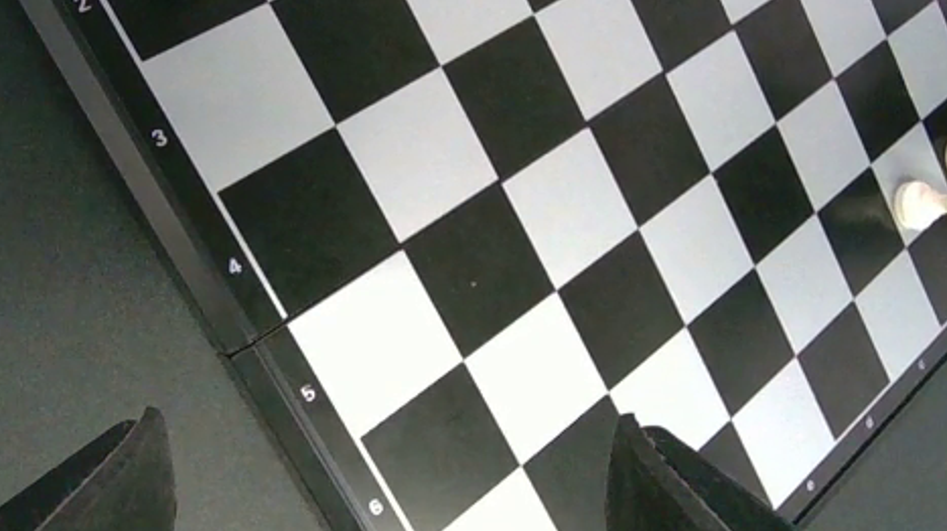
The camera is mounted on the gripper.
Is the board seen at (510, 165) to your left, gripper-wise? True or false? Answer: False
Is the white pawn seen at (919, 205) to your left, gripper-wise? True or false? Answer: False
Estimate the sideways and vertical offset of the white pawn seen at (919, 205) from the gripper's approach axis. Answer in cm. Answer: The gripper should go 17.1 centimetres right and 4.4 centimetres down.
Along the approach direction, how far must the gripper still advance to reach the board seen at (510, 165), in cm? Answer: 11.3 centimetres in the pointing direction.
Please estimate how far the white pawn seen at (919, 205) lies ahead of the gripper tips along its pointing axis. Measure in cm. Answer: Around 16.1 centimetres forward.
